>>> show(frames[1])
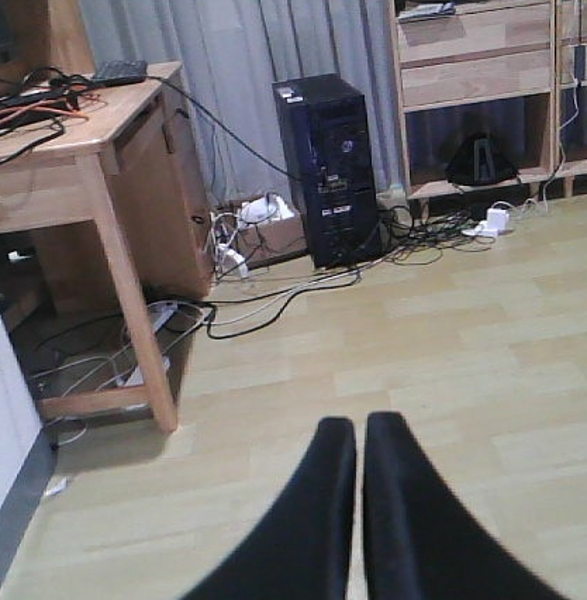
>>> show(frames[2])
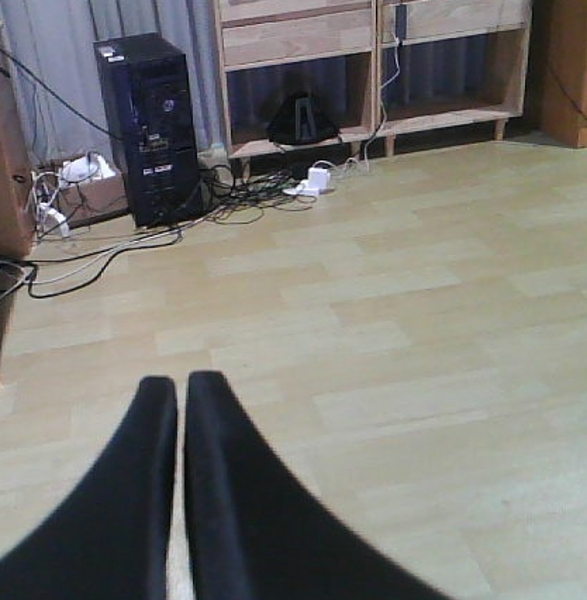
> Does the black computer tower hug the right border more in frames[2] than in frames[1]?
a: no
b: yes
a
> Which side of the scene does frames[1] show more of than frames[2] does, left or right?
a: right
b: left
b
